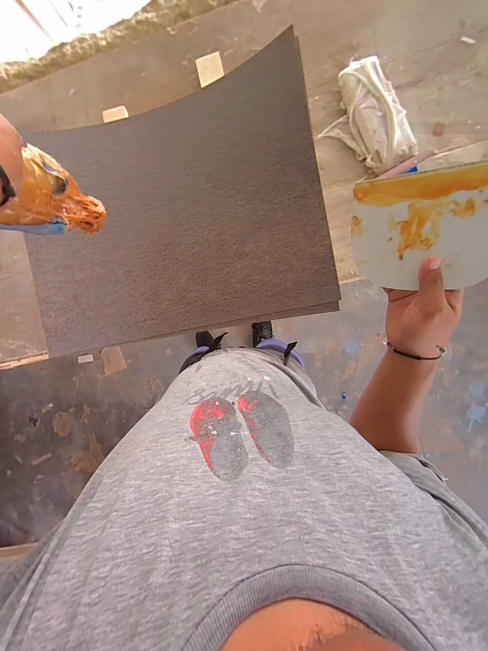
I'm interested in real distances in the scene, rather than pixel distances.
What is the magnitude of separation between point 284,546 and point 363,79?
69.9cm

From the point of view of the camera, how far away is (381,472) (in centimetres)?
22.4

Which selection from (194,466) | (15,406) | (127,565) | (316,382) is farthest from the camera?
(15,406)

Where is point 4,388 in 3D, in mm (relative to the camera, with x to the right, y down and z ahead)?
(-1528, 400, 1621)

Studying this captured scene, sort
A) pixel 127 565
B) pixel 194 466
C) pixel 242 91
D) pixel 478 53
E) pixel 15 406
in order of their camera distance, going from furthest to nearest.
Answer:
pixel 15 406 > pixel 478 53 > pixel 242 91 > pixel 194 466 > pixel 127 565

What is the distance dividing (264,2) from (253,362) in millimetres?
714

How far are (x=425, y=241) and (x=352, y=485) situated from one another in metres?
0.25

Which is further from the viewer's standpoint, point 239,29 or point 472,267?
point 239,29

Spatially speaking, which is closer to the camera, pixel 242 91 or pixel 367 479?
pixel 367 479

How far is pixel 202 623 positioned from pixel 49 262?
0.55m

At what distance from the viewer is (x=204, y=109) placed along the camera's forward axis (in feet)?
1.48

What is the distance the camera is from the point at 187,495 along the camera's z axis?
0.603ft

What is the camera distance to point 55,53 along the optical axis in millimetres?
795

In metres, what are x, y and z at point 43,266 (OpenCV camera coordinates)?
(-0.368, -0.108, 0.467)

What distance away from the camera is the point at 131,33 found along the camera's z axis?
77.9 centimetres

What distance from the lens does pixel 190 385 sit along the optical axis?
0.35m

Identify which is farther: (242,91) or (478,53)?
(478,53)

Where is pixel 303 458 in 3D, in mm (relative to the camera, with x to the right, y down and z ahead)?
(52, 117, 222)

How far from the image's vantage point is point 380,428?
1.231 feet

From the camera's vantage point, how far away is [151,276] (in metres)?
0.49

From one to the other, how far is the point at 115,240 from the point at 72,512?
17.35 inches

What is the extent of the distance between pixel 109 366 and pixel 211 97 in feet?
4.75

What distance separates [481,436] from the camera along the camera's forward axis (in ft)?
4.30
